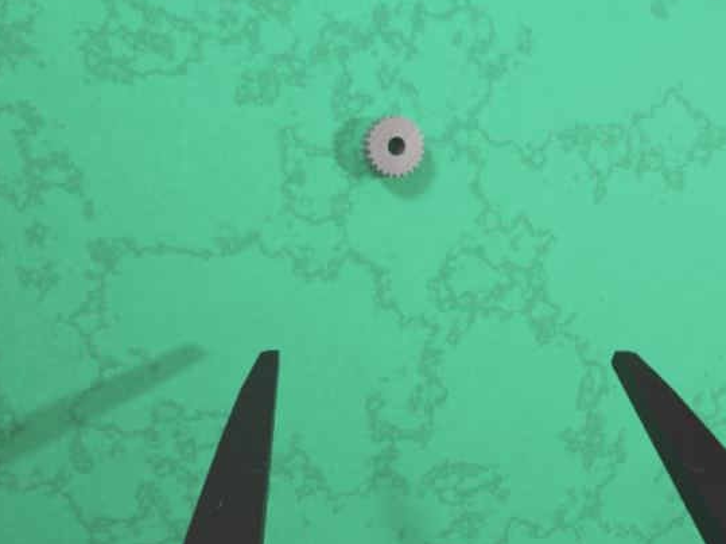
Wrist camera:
d(the gear near (403,140), the surface at (617,389)) = 6.1 in
relative depth the surface at (617,389) wrt the surface at (131,323) = 2.8 in
depth of the surface at (108,224) = 8.0 in
nearer the camera, the surface at (65,283) or the surface at (513,54) = the surface at (65,283)
distance camera to the gear near (403,140) = 8.7 in
camera depth of the surface at (474,80) = 9.3 in
estimated depth of the surface at (334,396) = 9.4 in
the surface at (108,224) ↔ the surface at (513,54) distance = 6.5 in
